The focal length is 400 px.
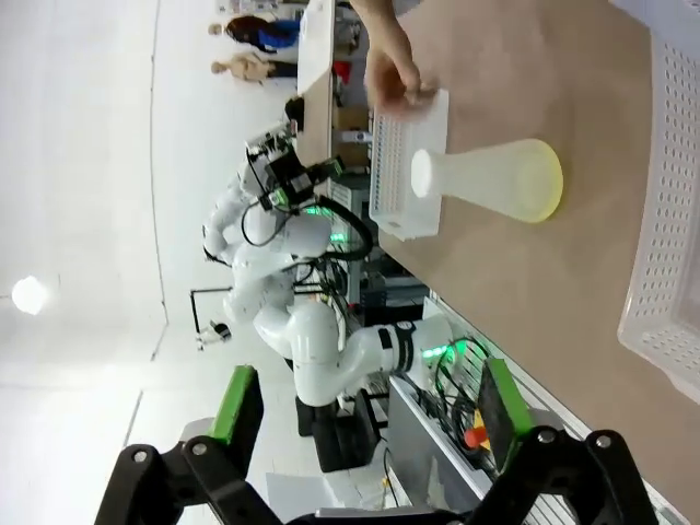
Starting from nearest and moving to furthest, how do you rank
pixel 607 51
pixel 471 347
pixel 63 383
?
pixel 607 51
pixel 471 347
pixel 63 383

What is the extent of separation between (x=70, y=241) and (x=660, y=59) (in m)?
5.74

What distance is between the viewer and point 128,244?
181.11 inches

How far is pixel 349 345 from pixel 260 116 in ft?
14.26

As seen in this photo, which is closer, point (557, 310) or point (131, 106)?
point (557, 310)

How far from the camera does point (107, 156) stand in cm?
417.9

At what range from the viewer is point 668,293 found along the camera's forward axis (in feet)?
0.84

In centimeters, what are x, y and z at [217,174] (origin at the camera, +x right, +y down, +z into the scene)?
(-168.2, -118.2, 466.3)

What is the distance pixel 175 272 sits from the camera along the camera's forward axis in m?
4.90

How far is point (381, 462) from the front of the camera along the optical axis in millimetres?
2693

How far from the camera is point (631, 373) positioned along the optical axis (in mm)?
323

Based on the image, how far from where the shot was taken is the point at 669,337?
0.822 ft

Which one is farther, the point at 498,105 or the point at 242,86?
the point at 242,86

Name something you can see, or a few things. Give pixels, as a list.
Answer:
- flask (492, 181)

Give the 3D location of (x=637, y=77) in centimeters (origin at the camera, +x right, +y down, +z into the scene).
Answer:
(28.0, -18.9, 28.4)

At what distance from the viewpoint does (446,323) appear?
968mm

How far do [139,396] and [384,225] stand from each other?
12.690 ft

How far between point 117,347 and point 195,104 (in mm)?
3181
